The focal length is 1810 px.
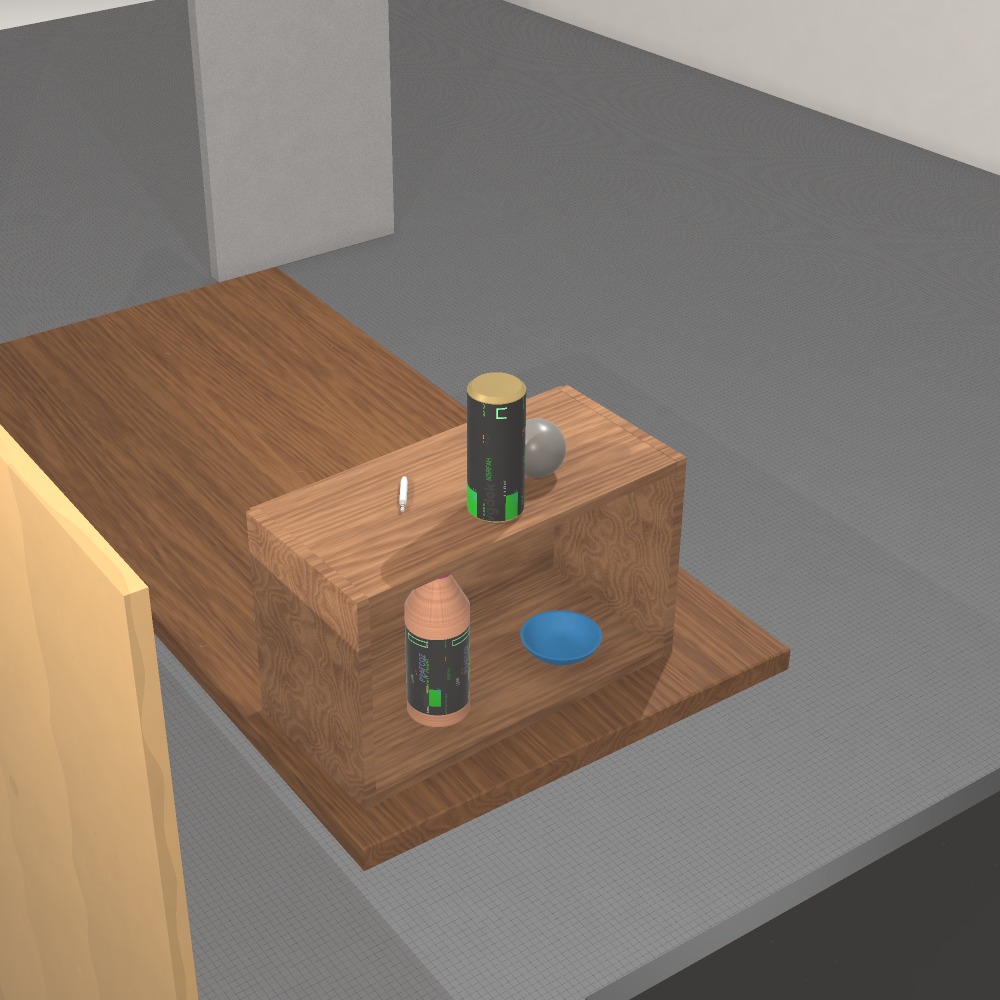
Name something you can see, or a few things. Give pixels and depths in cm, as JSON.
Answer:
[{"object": "can", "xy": [496, 447], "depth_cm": 161.6}, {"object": "ball", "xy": [543, 448], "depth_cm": 169.6}]

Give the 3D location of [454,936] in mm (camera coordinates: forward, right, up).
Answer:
(2644, -67, -638)

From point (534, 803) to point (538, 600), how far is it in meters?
1.004

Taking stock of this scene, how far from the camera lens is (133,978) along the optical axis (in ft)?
5.535

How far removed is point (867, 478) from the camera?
3.698 metres

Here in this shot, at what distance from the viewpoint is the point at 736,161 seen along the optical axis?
508.5 cm

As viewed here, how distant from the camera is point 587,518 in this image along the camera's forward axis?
191.4 centimetres

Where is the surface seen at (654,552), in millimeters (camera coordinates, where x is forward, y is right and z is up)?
(1839, 157, -53)

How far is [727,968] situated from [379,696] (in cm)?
53.2

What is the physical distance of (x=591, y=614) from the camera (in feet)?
6.332

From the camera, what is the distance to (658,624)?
6.158 feet

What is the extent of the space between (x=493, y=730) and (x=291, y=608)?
9.66 inches

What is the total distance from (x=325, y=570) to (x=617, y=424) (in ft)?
1.226

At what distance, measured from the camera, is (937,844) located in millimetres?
1514

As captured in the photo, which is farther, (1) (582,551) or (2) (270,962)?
(2) (270,962)

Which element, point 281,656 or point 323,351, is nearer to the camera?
point 281,656

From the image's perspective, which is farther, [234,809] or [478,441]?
[234,809]

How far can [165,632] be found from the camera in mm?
1929
